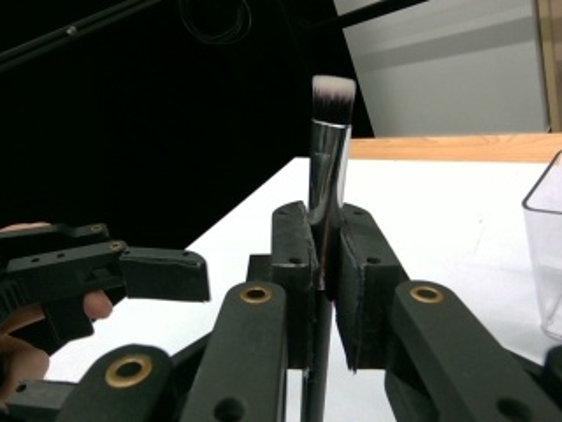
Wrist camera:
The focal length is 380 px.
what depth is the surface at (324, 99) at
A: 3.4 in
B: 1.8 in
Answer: A
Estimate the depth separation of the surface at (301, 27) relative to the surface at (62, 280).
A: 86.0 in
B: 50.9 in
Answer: B
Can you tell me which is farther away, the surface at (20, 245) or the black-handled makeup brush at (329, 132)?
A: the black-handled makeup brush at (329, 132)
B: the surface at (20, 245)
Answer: B
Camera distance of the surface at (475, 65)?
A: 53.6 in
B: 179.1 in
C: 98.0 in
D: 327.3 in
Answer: A
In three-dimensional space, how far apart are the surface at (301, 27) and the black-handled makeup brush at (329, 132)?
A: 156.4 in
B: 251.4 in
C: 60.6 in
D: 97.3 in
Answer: C
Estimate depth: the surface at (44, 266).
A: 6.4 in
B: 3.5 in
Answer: A
